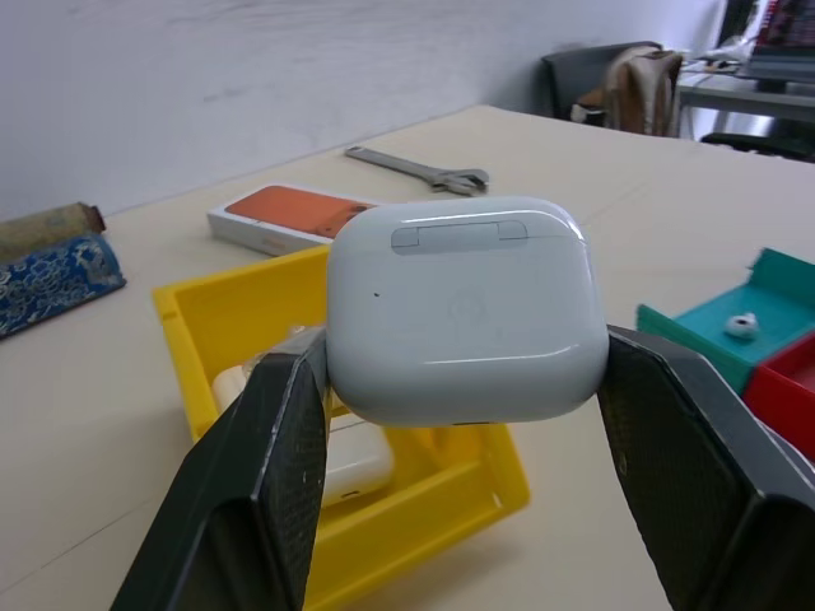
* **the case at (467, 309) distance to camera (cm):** 9
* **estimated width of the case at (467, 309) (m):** 0.05
